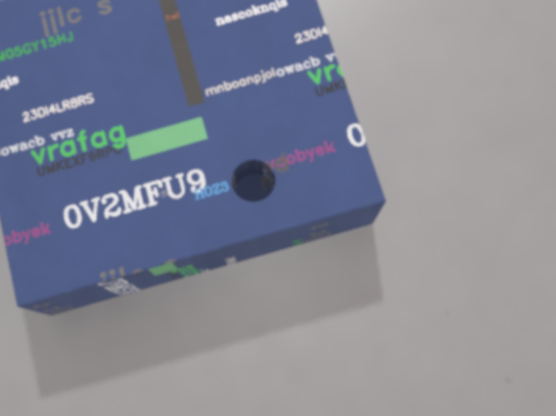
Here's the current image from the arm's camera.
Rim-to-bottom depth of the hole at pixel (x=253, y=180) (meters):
0.017
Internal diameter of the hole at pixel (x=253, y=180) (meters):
0.015
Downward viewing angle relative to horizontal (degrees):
77
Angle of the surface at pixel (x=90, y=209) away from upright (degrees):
90
